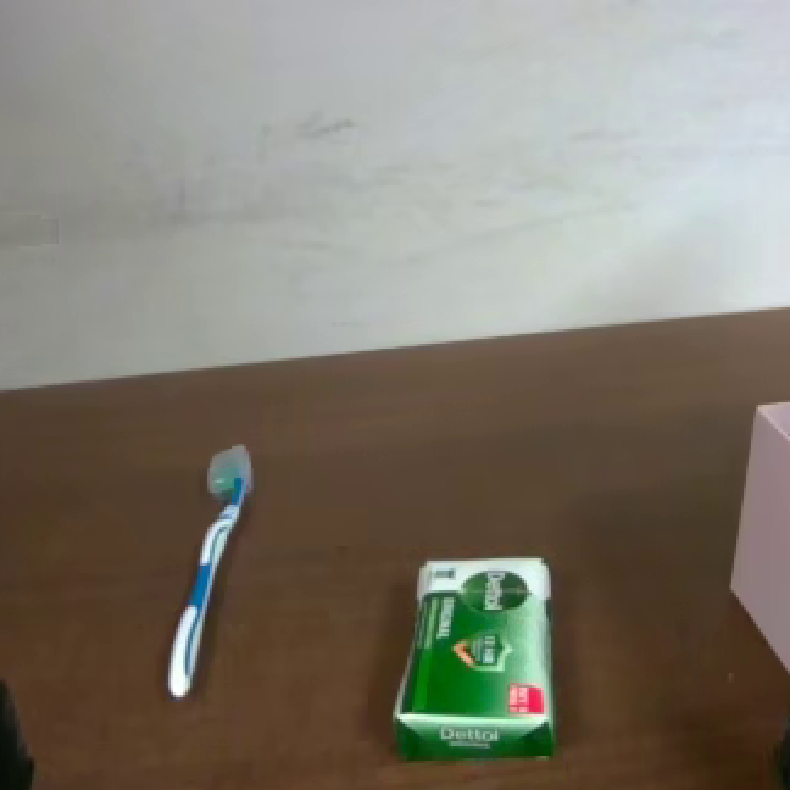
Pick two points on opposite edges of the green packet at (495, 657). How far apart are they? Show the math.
True size ≈ 5.2 cm
Edges: (411, 661), (550, 656)
Apparent size = √((550 - 411)² + (661 - 656)²) = 139 px
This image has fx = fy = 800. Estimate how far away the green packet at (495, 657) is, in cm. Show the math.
Depth = focal length · true size / apparent size = 800 · 5.2 / 139 = 29.9 cm
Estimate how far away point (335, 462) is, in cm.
48.3
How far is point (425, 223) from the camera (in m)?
0.579
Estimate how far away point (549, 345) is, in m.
0.603
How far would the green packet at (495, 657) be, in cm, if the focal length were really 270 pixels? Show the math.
Depth = focal length · true size / apparent size = 270 · 5.2 / 139 = 10.1 cm
